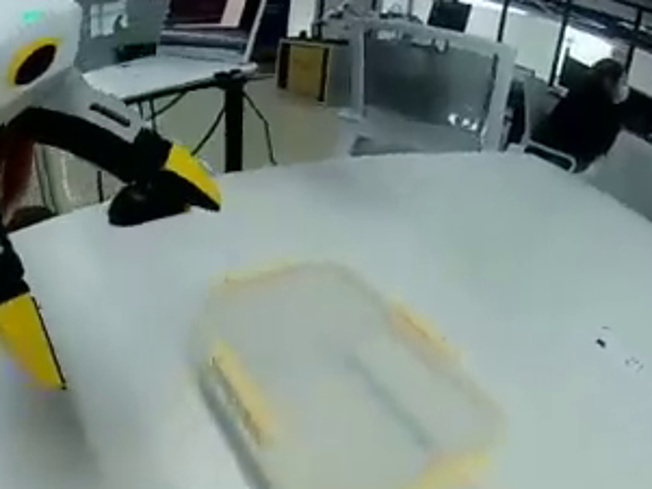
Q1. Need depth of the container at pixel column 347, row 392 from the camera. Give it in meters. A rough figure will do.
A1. Close to 0.30 m.

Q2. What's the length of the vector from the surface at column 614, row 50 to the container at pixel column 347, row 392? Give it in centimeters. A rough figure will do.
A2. Roughly 509 cm.

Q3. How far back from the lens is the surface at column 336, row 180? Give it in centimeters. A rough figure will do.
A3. It's about 65 cm away.

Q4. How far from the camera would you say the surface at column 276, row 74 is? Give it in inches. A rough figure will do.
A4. It's 210 in away.

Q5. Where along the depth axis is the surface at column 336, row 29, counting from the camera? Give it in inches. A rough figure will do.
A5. I'd estimate 211 in.

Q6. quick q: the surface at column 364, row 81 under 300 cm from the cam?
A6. yes

